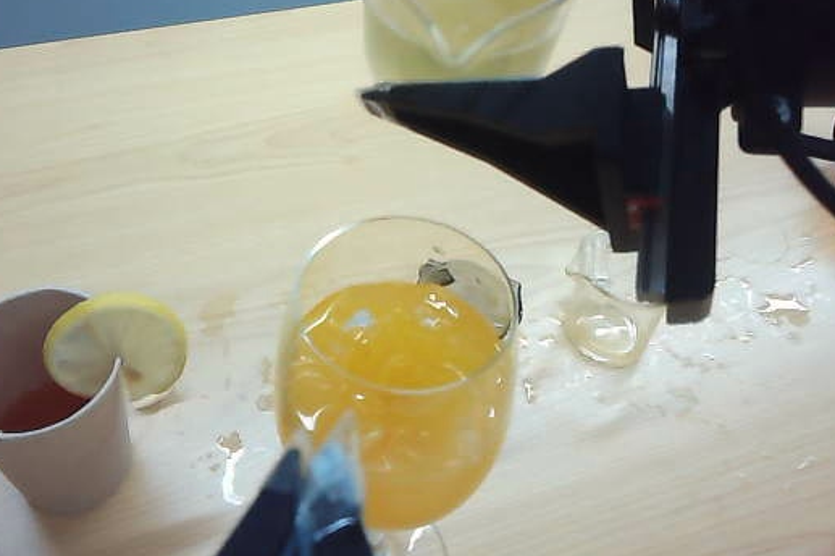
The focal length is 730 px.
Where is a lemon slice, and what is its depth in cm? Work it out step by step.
Location: (118, 345)
Opposite edges: (47, 333), (186, 358)
Span in pixels = √((186 − 47)² + (358 − 333)²) = 141 px
Physical span ≈ 5.9 cm
Depth = focal length × physical span ÷ span in pixels = 730 × 5.9 ÷ 141 = 30.5 cm
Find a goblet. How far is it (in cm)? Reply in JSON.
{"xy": [398, 362], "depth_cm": 23.4}
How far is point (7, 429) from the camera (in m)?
0.35
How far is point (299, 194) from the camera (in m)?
0.53
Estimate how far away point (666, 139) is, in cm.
17.5
